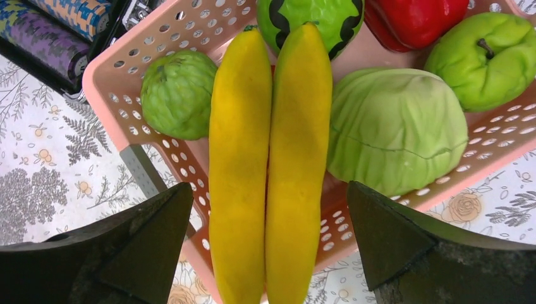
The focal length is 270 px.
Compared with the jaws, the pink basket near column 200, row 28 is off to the left.
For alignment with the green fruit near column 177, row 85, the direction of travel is left.
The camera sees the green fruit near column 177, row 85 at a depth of 19.5 cm.
